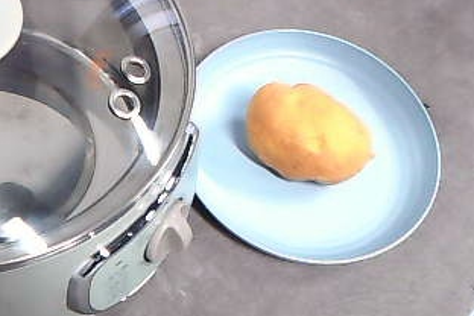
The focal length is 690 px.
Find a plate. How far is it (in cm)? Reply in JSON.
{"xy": [350, 221], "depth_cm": 49.6}
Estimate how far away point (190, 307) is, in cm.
45.8
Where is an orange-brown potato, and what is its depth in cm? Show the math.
Location: (306, 137)
Edge pixels: (252, 98), (358, 172)
Size in pixels = √((358 − 252)² + (172 − 98)²) = 129 px
Real size ≈ 9.0 cm
Depth = focal length × real size ÷ size in pixels = 690 × 9.0 ÷ 129 = 48.1 cm
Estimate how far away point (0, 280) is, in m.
0.318
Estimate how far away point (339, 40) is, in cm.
54.8
